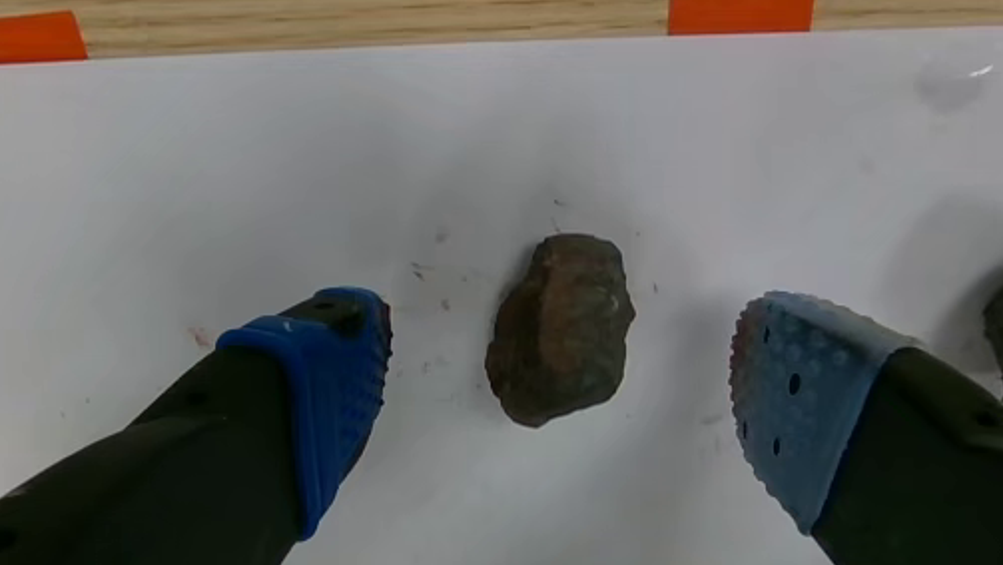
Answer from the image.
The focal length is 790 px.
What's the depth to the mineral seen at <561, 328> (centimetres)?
Around 11.2 cm.
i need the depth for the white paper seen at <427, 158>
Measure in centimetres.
The depth is 12.0 cm.
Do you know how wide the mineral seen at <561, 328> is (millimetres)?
About 21 mm, judging by the image.
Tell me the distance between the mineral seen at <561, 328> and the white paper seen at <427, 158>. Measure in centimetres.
About 3.3 cm, straight-line.
